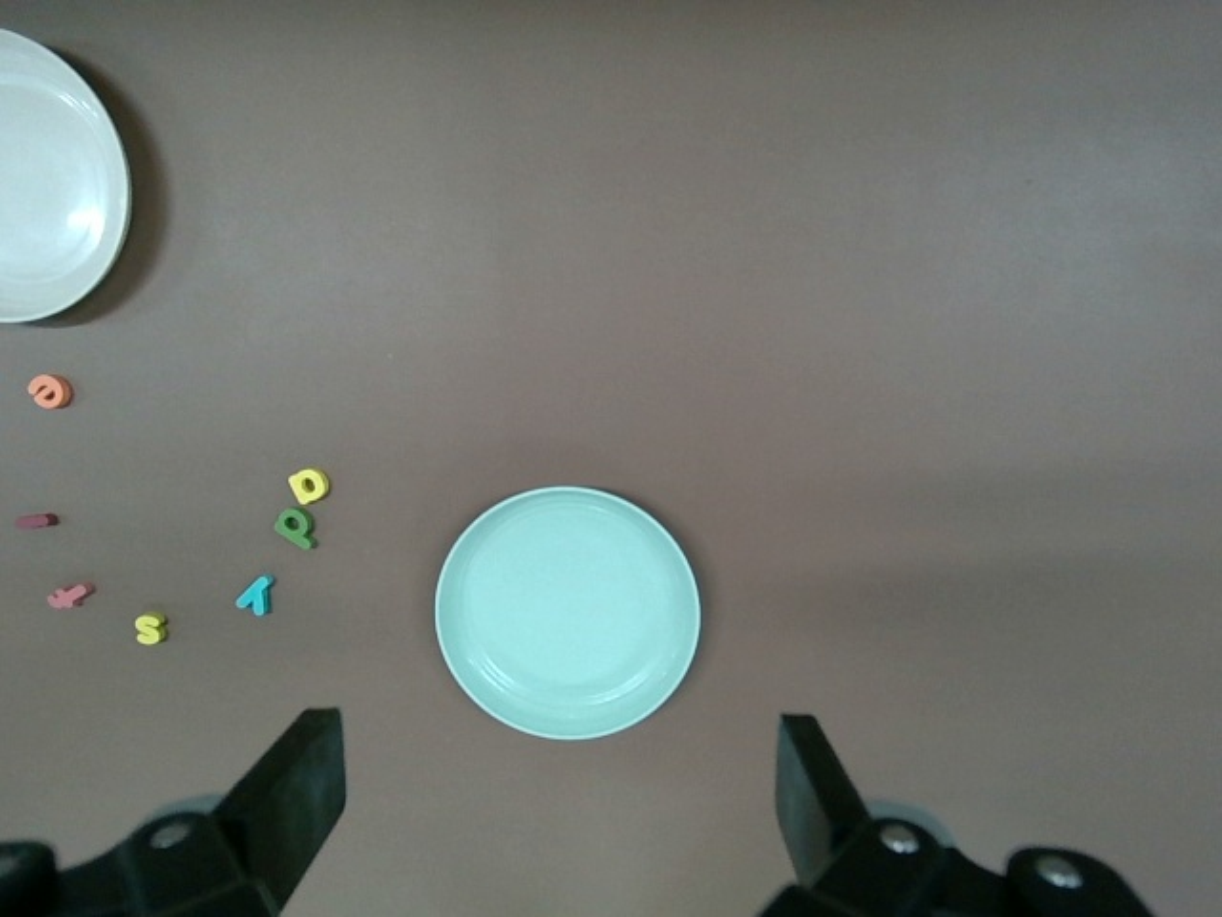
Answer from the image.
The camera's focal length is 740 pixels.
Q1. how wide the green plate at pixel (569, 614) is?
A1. 20.1 cm.

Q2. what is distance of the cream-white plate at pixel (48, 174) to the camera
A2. 53.5 cm.

